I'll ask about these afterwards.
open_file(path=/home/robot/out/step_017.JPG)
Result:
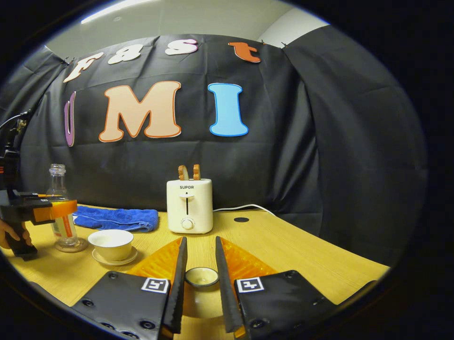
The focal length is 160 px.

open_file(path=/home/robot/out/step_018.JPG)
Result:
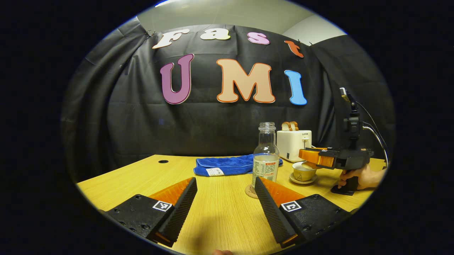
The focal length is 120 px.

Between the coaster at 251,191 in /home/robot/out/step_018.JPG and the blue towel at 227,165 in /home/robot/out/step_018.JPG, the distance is 19 cm.
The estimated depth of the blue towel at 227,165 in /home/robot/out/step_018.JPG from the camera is 44 cm.
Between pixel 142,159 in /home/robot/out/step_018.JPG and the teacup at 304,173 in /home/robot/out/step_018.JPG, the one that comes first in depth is the teacup at 304,173 in /home/robot/out/step_018.JPG.
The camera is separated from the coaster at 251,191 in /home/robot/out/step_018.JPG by 25 cm.
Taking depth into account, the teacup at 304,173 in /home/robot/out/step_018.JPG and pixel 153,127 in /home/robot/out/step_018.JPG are 75 cm apart.
